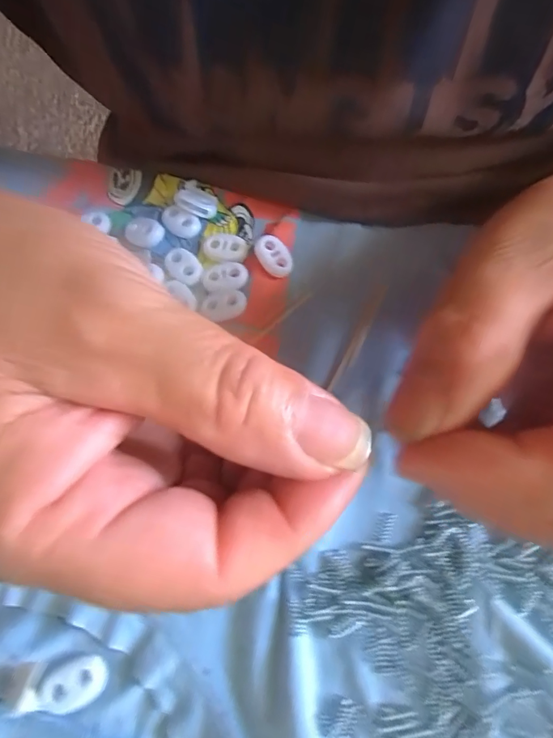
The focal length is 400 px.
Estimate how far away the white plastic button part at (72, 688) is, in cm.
14.7
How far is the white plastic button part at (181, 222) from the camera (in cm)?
21.2
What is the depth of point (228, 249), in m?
0.204
